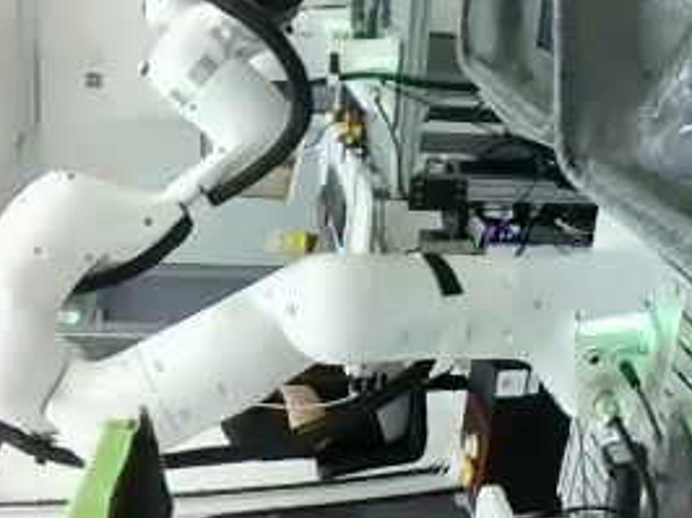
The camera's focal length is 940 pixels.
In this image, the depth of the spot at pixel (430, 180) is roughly 7.4 feet.
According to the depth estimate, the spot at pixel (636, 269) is 3.1 feet from the camera.
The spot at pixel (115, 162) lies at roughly 18.1 feet from the camera.
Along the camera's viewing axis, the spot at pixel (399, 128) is 7.4 feet out.
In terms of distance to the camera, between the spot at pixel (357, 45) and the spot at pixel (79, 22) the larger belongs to the spot at pixel (79, 22).
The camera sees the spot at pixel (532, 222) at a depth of 7.6 feet.
